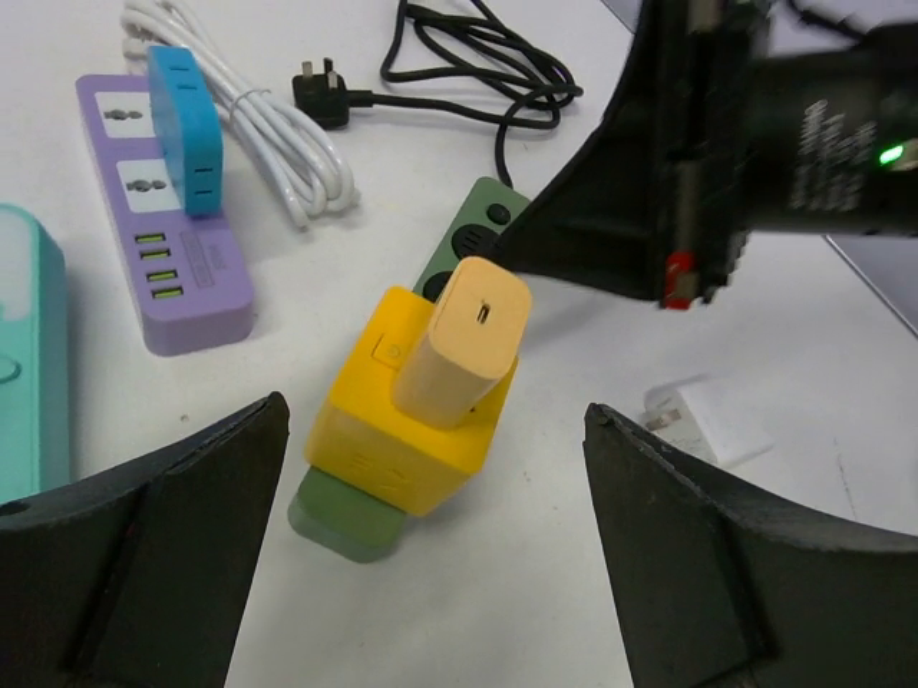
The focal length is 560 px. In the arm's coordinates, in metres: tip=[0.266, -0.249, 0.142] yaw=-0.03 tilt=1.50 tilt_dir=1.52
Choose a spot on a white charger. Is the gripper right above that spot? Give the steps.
White charger: pixel (693, 414)
Going straight down, the gripper lands at: (351, 524)
Gap right in the picture: about 0.189 m
Gap up in the picture: about 0.086 m
Picture right, in the arm's axes = (cos(yaw), sin(yaw)) = (cos(-0.03), sin(-0.03)) = (1.000, -0.030)
Picture up, in the arm's axes = (-sin(yaw), cos(yaw)) = (0.030, 1.000)
Move = gap right * picture right + gap up * picture up = 0.189 * (1.000, -0.030) + 0.086 * (0.030, 1.000) = (0.192, 0.080) m
Target = tip + move = (0.266, -0.249) + (0.192, 0.080) = (0.458, -0.169) m
Distance to move = sqrt(0.192^2 + 0.080^2) = 0.208 m
Lined up (within 0.02 m)? 0.208 >= 0.02, so no
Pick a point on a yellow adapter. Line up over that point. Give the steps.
Yellow adapter: pixel (409, 462)
Going straight down, the gripper lands at: (351, 524)
Gap right in the picture: about 0.009 m
Gap up in the picture: about 0.008 m
Picture right, in the arm's axes = (cos(yaw), sin(yaw)) = (cos(-0.03), sin(-0.03)) = (1.000, -0.030)
Picture up, in the arm's axes = (-sin(yaw), cos(yaw)) = (0.030, 1.000)
Move = gap right * picture right + gap up * picture up = 0.009 * (1.000, -0.030) + 0.008 * (0.030, 1.000) = (0.009, 0.008) m
Target = tip + move = (0.266, -0.249) + (0.009, 0.008) = (0.275, -0.241) m
Distance to move = sqrt(0.009^2 + 0.008^2) = 0.012 m
Lined up to begin with (within 0.02 m)? 0.012 < 0.02, so yes
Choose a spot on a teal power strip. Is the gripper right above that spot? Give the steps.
Teal power strip: pixel (33, 278)
Going straight down, the gripper lands at: (351, 524)
Gap right in the picture: about -0.136 m
Gap up in the picture: about 0.068 m
Picture right, in the arm's axes = (cos(yaw), sin(yaw)) = (cos(-0.03), sin(-0.03)) = (1.000, -0.030)
Picture up, in the arm's axes = (-sin(yaw), cos(yaw)) = (0.030, 1.000)
Move = gap right * picture right + gap up * picture up = -0.136 * (1.000, -0.030) + 0.068 * (0.030, 1.000) = (-0.134, 0.072) m
Target = tip + move = (0.266, -0.249) + (-0.134, 0.072) = (0.132, -0.177) m
Distance to move = sqrt((-0.134)^2 + 0.072^2) = 0.152 m
Lined up (within 0.02 m)? 0.152 >= 0.02, so no
